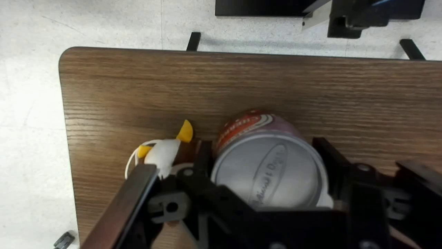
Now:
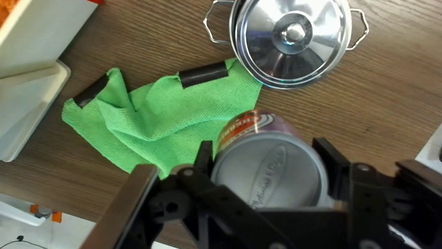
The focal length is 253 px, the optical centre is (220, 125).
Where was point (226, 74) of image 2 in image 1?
out of view
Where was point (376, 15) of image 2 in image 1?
out of view
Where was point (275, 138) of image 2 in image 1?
moved
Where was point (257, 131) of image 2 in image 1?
moved
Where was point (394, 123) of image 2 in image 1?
out of view
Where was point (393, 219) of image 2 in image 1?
on the gripper
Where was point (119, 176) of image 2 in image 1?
out of view
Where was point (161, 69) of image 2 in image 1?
out of view
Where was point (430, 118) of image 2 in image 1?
out of view
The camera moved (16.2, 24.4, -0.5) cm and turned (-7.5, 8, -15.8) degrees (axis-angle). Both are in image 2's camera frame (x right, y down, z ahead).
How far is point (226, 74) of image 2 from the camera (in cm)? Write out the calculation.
Match in image 1: out of view, so can't triangulate
Depth by eye: about 26.5 cm
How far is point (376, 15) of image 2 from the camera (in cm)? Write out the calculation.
Match in image 1: out of view, so can't triangulate
Depth by eye: about 25.1 cm
